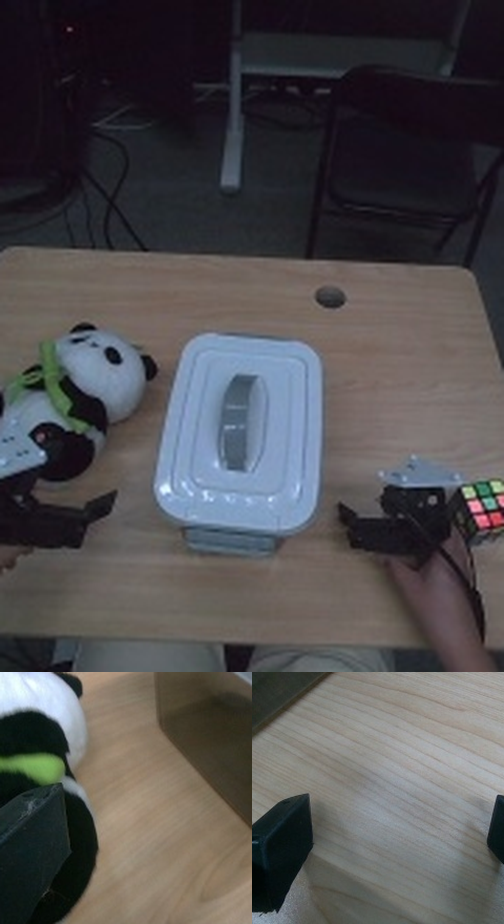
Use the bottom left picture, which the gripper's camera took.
Question: Which has the larger depth value, the surface at column 27, row 814 or the surface at column 221, row 699?
Answer: The surface at column 221, row 699.

Question: Along the viewing direction, how far away is the surface at column 179, row 873 (inches)? A rough figure will do.
Answer: 8 inches.

Question: Please determine whether the surface at column 79, row 909 is closer to the camera than the surface at column 127, row 683.
Answer: Yes.

Question: depth from camera for the surface at column 135, row 739
Measure in inches. A rough figure will do.
Answer: 11 inches.

Question: At what distance from the camera does the surface at column 194, row 856 appear (inches)? A rough figure will do.
Answer: 8 inches.

